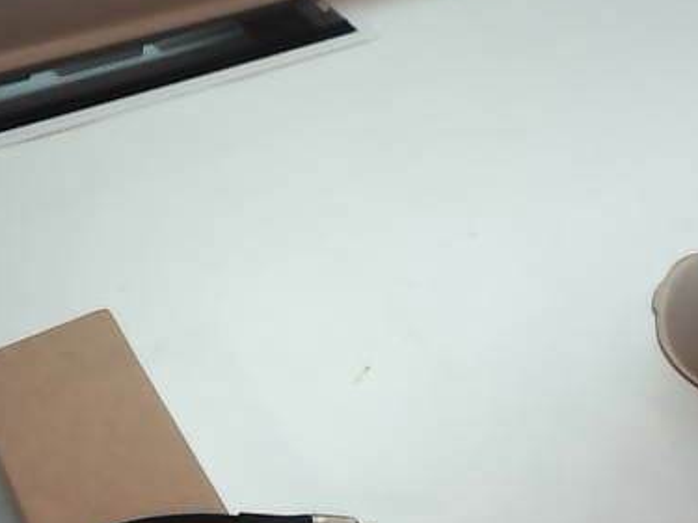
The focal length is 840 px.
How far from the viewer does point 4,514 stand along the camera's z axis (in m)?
0.359

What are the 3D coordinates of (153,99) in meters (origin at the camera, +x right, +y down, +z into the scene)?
(-0.134, -0.111, 0.574)

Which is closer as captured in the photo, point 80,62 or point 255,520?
point 255,520

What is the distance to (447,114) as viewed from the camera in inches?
23.61

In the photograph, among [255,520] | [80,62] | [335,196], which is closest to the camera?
[255,520]

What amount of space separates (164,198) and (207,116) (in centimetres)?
8.6

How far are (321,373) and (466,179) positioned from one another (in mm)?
186

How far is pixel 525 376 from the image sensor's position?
1.478 ft

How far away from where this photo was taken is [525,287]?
0.495 metres

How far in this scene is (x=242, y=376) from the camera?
42.7 centimetres

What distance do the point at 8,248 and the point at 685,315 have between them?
377mm

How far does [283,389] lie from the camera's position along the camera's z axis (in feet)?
1.394

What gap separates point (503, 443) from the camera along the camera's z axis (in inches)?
16.54

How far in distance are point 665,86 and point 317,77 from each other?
0.846ft

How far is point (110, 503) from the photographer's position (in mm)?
301

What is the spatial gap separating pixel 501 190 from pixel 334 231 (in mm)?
117

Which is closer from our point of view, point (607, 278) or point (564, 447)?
point (564, 447)

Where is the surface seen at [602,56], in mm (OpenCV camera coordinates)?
(192, -156, 671)

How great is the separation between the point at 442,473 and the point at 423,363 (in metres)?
0.064

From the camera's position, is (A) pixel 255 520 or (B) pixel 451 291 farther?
(B) pixel 451 291

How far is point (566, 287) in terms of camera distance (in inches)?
19.63

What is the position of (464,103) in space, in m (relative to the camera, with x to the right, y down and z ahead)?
(0.081, -0.112, 0.611)

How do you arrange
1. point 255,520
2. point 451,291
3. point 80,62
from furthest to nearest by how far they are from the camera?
point 80,62
point 451,291
point 255,520
